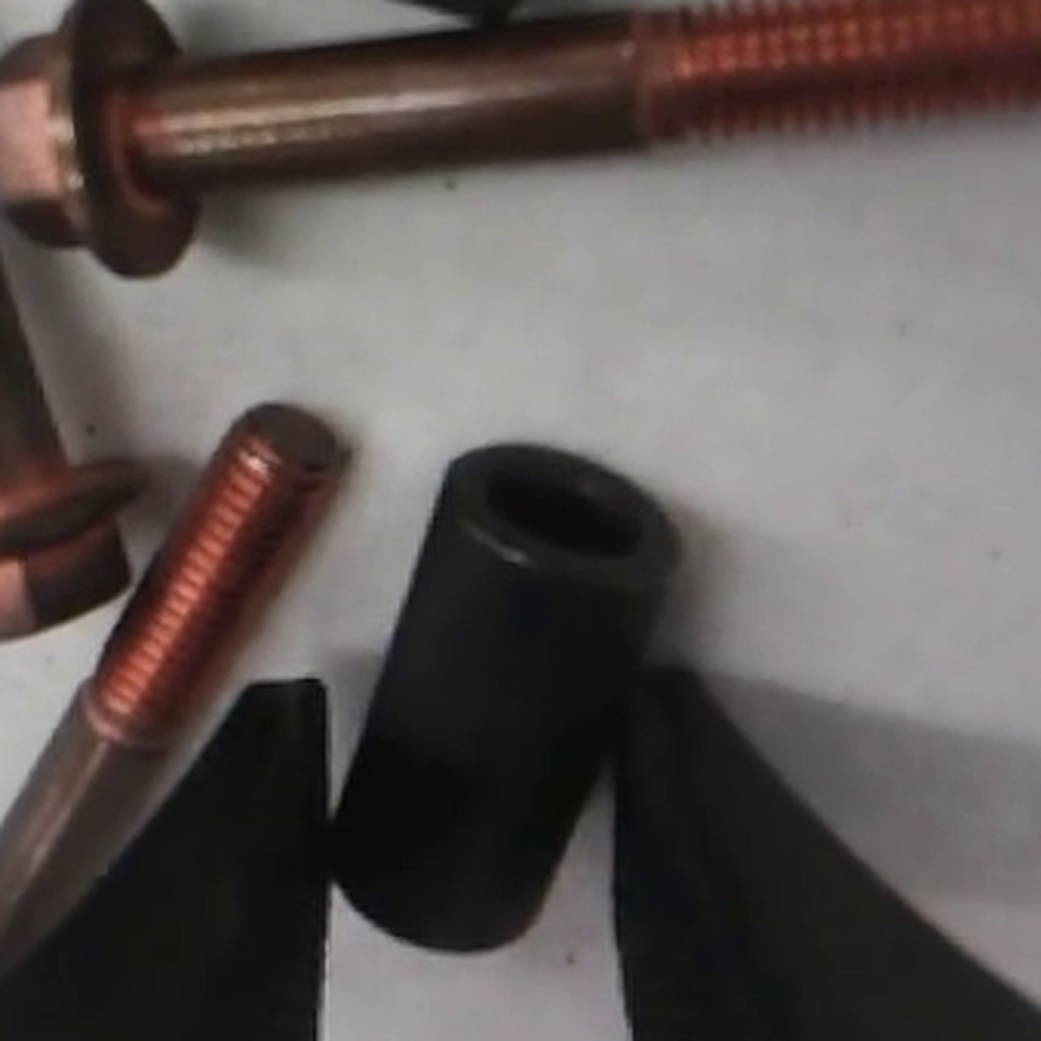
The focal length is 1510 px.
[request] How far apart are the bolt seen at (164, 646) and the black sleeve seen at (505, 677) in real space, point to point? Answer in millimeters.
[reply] 28 millimeters
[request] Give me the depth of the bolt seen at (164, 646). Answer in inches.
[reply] 4.5 inches
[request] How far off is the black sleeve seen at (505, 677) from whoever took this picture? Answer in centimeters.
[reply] 10.2 centimeters
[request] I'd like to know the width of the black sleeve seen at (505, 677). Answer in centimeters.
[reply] 1.8 centimeters
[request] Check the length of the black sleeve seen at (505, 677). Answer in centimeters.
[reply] 3.6 centimeters
